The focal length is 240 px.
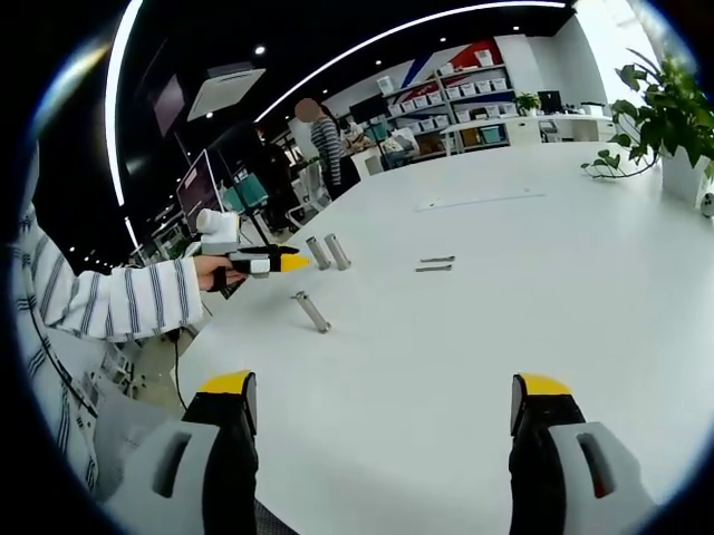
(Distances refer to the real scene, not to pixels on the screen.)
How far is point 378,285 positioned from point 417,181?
0.533 m

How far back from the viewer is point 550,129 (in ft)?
9.038

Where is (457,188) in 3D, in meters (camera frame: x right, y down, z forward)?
(0.217, -0.213, 0.546)

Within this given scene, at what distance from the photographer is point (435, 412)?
16.3 centimetres

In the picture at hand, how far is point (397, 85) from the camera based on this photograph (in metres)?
4.166

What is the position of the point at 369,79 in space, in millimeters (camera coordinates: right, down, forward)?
(-60, -4602, 4230)

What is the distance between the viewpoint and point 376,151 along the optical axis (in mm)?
3727

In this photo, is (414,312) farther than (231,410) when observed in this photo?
Yes

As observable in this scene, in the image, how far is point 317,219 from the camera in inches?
32.28

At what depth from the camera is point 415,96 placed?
414.2cm

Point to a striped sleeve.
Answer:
(111, 302)

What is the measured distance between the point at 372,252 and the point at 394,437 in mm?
328

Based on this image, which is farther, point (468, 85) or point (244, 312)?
point (468, 85)

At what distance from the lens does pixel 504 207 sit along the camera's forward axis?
1.260 feet

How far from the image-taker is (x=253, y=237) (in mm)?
2040

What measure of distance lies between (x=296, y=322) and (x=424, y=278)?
0.202 meters

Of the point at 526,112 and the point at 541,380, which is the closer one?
the point at 541,380

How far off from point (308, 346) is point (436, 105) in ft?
17.768
